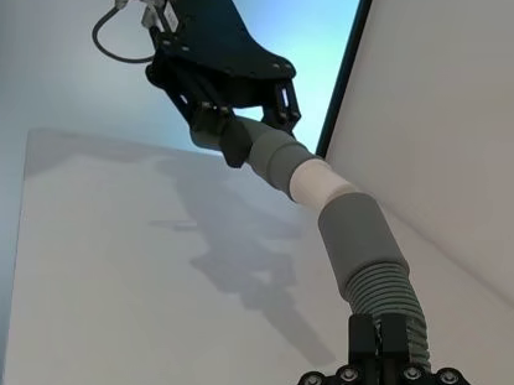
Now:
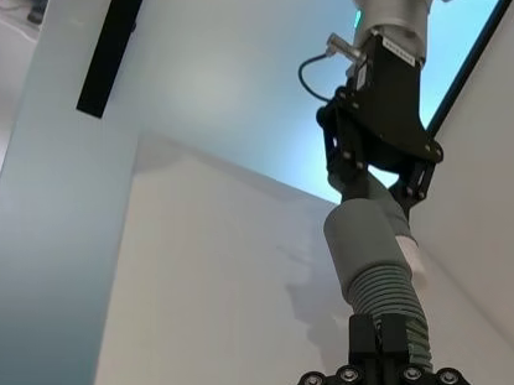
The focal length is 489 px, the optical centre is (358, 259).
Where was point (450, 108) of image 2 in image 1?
[358, 42]
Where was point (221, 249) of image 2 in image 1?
[133, 238]
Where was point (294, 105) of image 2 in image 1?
hidden
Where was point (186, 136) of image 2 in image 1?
[85, 126]
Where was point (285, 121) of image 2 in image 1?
hidden
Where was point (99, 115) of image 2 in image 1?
out of view
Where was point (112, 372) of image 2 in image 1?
out of view
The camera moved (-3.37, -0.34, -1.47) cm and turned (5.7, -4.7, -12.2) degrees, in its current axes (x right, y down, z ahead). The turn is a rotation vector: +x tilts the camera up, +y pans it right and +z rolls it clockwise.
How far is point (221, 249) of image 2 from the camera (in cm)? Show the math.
Match in image 1: (133, 238)
Lens distortion: small
Without the rotation = (133, 238) rotated by (-5.7, 4.7, 12.2) degrees = (184, 245)
Disparity in x = 184 - 221 = -37 px
Pixels from centre = 184 - 358 = -174 px
Depth = (focal length · move right - pixels from centre · move ahead) / disparity = (489 · (-3.37) - (-174) · (-1.47)) / (-37) = (-1647.93 - 255.78) / (-37) = -1903.71 / (-37) = 51.5 cm
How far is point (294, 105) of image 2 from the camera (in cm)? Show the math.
Match in image 1: hidden, so can't triangulate
Depth ≈ 101.1 cm
